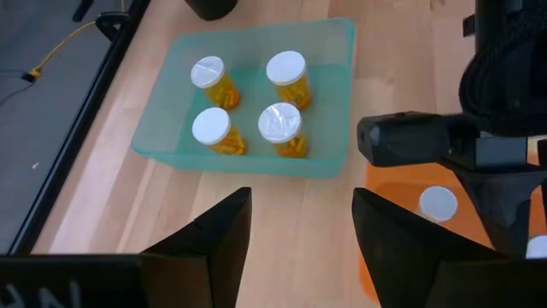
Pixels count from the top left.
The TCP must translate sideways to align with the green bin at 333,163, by 2 inches to the right.
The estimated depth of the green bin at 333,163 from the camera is 10 inches.
